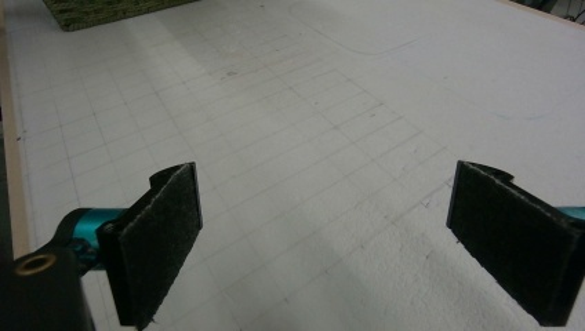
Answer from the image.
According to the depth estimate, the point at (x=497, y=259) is 7.8 cm from the camera.
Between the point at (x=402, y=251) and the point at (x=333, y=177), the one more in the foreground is the point at (x=402, y=251).
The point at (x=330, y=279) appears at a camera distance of 14.6 cm.
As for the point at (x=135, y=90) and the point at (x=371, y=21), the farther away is the point at (x=371, y=21).
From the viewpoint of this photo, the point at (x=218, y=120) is 22.3 cm away.
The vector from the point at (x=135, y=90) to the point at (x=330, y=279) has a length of 21.6 cm.
